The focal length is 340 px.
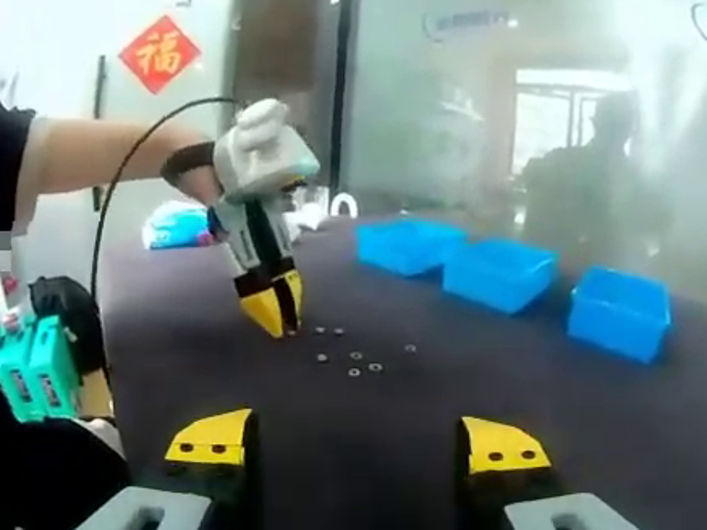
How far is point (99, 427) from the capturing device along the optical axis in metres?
0.299

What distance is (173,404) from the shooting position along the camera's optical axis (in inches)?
8.04

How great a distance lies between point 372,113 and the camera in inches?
35.22

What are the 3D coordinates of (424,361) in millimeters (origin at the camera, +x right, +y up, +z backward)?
(61, -83, -283)

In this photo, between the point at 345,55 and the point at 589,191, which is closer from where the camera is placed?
the point at 589,191

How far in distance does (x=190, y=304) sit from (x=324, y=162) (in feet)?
2.441

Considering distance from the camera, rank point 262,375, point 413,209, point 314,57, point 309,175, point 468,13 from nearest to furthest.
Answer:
point 262,375 → point 309,175 → point 468,13 → point 413,209 → point 314,57

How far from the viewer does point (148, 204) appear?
5.018 feet

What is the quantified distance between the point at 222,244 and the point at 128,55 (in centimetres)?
147.2

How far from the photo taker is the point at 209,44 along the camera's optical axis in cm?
142.4

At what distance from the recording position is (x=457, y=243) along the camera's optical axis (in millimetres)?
552

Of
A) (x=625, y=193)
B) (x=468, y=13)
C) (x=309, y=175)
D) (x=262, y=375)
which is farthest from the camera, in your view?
(x=468, y=13)

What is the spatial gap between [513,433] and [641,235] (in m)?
0.609

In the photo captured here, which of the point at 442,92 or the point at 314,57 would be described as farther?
the point at 314,57

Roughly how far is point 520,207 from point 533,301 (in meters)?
0.303

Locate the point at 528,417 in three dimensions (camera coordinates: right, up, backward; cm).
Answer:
(12.4, -11.1, -20.5)

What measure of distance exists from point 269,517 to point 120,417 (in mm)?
128

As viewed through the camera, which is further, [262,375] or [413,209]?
[413,209]

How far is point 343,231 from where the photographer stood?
0.765m

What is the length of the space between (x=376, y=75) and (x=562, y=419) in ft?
3.032

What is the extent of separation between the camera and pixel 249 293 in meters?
0.282

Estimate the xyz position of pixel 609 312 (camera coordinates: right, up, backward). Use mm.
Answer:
(259, -51, -276)

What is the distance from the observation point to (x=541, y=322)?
13.88 inches
